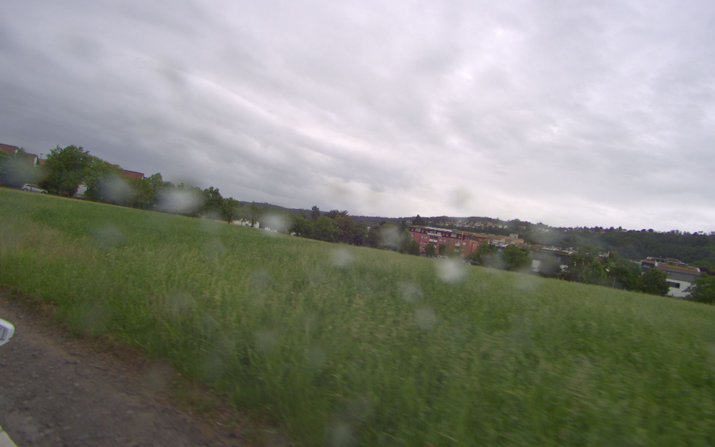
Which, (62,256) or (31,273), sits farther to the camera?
(62,256)

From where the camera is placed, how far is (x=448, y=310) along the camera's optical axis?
21.4 ft

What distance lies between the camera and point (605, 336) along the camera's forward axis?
5.11 m

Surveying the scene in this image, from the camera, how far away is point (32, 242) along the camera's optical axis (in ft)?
25.7

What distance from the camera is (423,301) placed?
276 inches

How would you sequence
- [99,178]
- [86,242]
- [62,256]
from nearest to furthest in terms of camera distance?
[62,256] < [86,242] < [99,178]

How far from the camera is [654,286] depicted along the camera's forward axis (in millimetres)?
76820

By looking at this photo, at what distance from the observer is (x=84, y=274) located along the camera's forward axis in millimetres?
5771

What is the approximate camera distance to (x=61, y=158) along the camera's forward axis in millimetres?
75606

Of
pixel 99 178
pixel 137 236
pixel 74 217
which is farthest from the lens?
pixel 99 178

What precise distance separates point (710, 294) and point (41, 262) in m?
94.5

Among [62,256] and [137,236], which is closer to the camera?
[62,256]

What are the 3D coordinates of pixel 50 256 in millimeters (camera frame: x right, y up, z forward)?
(-5543, -393, 6600)

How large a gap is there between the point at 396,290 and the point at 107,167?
9163cm

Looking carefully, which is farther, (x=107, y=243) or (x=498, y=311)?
(x=107, y=243)

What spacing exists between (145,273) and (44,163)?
92.0 metres

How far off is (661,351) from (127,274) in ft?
24.7

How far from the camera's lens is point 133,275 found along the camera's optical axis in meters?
5.54

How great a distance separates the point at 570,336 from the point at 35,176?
96.0 metres

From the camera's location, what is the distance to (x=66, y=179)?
7475 centimetres

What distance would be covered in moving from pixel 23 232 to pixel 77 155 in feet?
283

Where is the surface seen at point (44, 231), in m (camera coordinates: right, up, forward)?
(-8.24, 0.04, 9.61)

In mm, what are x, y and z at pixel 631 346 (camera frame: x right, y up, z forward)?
(3921, -1571, 5284)
